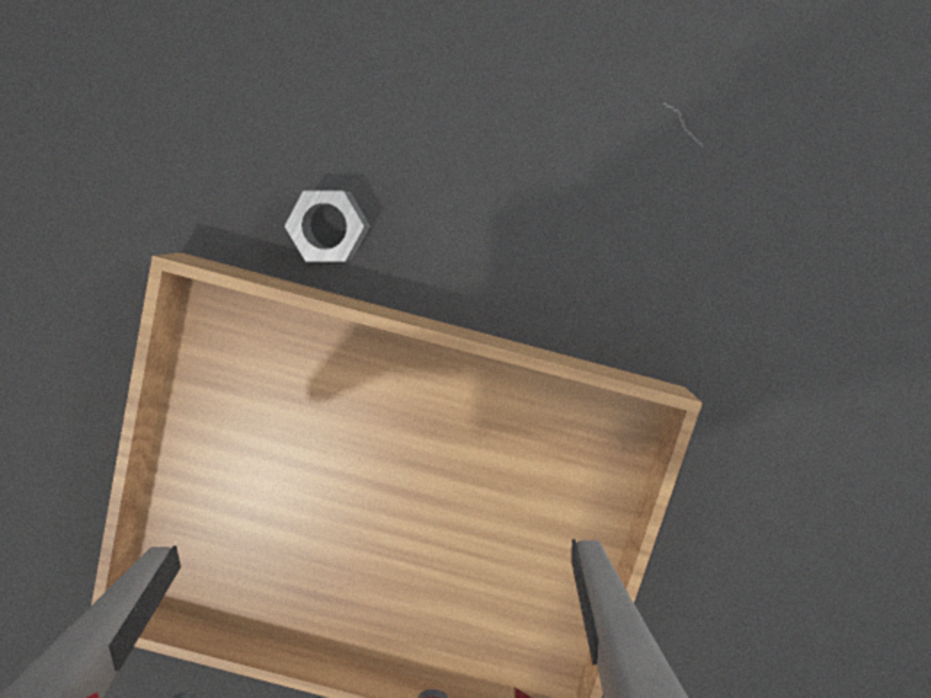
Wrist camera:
Prompt: What left/right and up/down correction puts the nut dead ahead of the jaws in inches?
Response: Move 1.0 inches left and 2.4 inches up to align with the nut.

Prompt: In the direction the gripper is pointing, how far off is the tray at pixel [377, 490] in inches?
Response: 2.1 inches or so.

Prompt: which way to nudge the arm for the spot at pixel [10, 384], left or right
Response: My answer: left.

Prompt: In the gripper's frame, what is the left/right and up/down move toward the spot at pixel [623, 44] in inches?
Response: The move is 2.5 inches right and 4.3 inches up.

Prompt: The gripper should point straight at the spot at pixel [192, 53]. How far must it move in each in-plane direction in inches?
Response: Just 2.2 inches left and 4.2 inches up.

Prompt: remaining gripper advance to the nut in inches?
Response: Still 2.6 inches.

